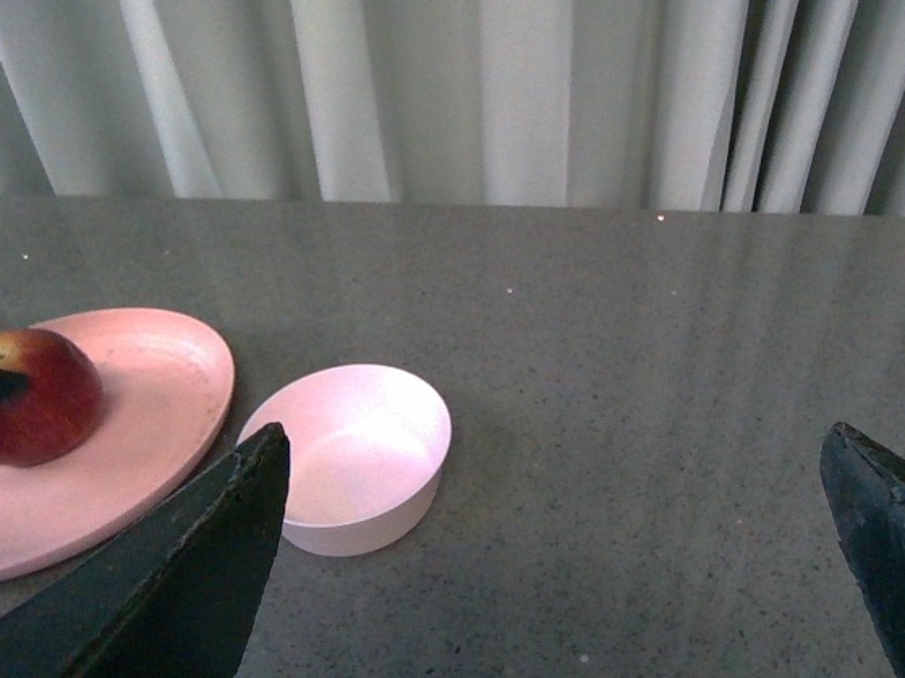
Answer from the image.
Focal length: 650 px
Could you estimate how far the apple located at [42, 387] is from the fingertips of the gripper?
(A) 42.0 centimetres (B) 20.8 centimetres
(A)
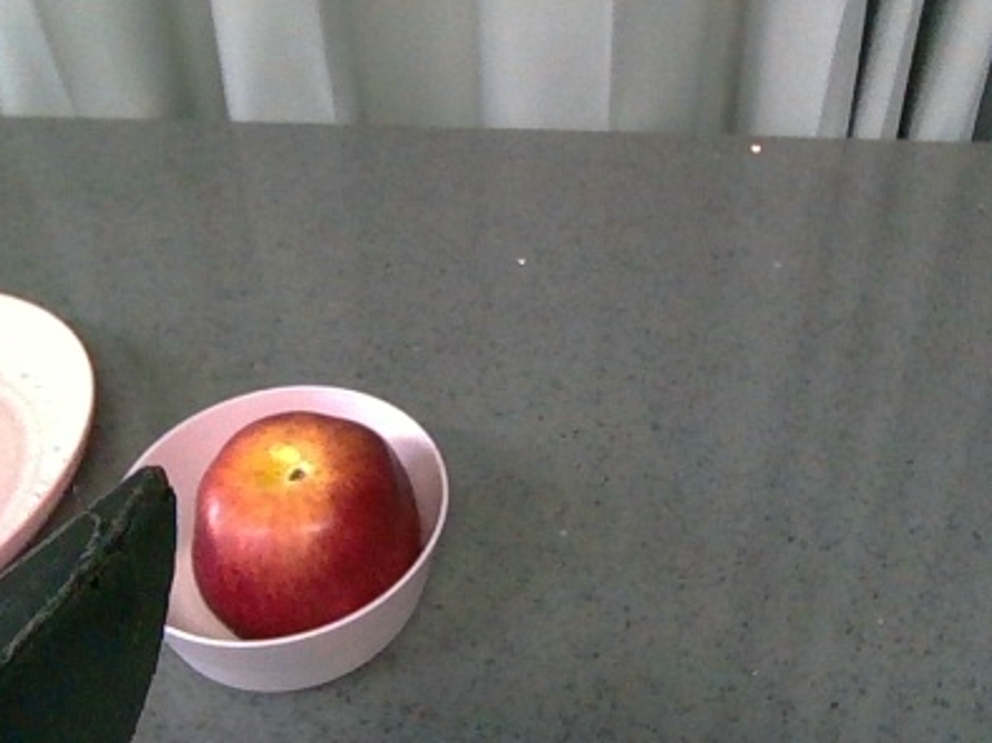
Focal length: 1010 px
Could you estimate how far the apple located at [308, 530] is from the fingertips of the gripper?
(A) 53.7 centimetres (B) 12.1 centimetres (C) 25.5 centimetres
(C)
